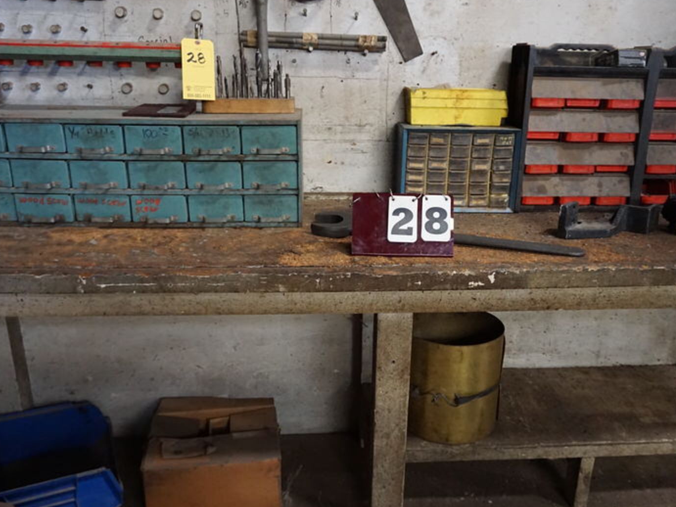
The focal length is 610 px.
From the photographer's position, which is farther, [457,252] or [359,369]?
[359,369]

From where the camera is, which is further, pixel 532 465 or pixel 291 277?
pixel 532 465

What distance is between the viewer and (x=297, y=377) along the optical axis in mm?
2100

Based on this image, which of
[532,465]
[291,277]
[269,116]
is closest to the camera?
[291,277]

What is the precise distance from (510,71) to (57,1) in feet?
4.34

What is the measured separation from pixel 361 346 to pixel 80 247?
3.18 ft

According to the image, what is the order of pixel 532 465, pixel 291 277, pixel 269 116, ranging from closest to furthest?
pixel 291 277, pixel 269 116, pixel 532 465

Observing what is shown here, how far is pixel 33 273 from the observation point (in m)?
1.30

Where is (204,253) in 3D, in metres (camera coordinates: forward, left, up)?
(1.42, 0.30, 0.00)

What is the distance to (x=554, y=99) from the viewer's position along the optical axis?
68.1 inches

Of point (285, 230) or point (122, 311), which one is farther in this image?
point (285, 230)

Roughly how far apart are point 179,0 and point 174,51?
20 cm

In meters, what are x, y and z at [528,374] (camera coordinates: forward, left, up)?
(2.05, -0.65, -0.41)

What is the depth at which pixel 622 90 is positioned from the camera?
1729mm

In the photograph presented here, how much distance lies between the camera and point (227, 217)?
1610 mm

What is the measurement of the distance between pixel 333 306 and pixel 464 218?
0.58m

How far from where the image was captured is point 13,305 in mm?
1328

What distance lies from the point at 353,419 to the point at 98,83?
1341 millimetres

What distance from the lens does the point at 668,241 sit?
1.55m

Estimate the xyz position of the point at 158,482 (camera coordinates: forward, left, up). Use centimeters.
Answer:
(158, 46, -58)

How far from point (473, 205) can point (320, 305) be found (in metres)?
0.68

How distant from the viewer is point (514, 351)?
2.13 meters

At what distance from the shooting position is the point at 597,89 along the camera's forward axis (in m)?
1.73
